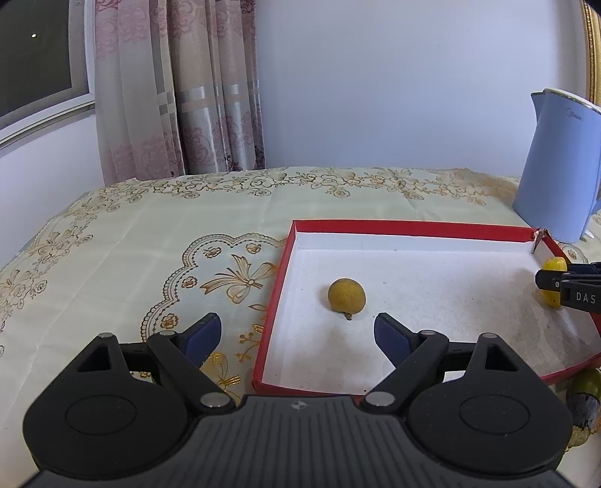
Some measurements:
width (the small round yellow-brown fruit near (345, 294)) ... 32mm
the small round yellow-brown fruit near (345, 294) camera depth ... 215mm
